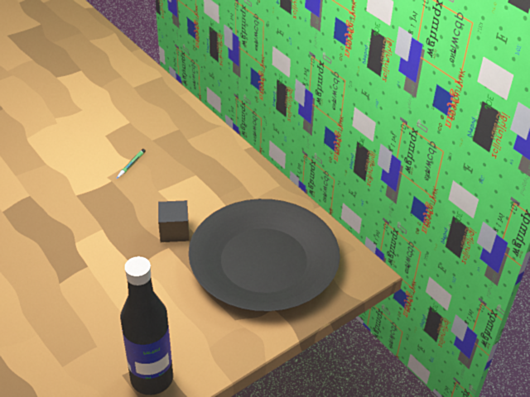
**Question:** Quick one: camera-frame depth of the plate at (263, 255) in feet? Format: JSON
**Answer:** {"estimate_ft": 4.3}

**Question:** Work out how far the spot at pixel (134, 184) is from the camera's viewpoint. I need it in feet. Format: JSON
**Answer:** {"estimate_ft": 4.7}

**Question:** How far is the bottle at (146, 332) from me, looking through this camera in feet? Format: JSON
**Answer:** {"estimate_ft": 3.4}

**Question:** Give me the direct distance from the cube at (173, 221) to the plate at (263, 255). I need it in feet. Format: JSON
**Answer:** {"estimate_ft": 0.5}

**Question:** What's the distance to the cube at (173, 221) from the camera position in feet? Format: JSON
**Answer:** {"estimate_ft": 4.2}

